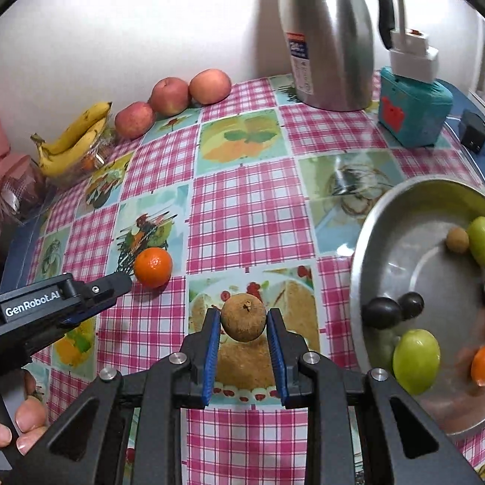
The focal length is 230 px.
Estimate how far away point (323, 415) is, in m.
0.05
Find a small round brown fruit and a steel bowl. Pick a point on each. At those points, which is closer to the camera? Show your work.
Small round brown fruit: pixel (244, 315), depth: about 11.6 cm
Steel bowl: pixel (356, 261), depth: about 14.6 cm
Comparison: 11.6 < 14.6
Closer: small round brown fruit
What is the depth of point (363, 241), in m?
0.15
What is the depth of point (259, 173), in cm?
24.0
